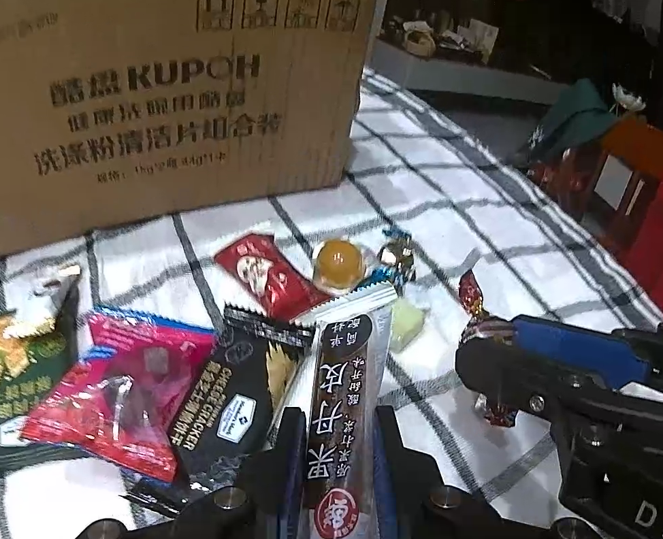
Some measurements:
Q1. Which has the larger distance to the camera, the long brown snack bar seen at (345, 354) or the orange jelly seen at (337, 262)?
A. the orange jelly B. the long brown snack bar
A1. A

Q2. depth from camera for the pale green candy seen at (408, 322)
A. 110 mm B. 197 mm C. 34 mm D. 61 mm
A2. B

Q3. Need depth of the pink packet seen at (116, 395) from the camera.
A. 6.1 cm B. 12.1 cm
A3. B

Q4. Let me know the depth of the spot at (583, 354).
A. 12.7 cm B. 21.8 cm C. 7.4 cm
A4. A

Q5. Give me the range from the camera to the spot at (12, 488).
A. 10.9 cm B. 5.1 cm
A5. A

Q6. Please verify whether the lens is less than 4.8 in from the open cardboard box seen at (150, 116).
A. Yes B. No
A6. B

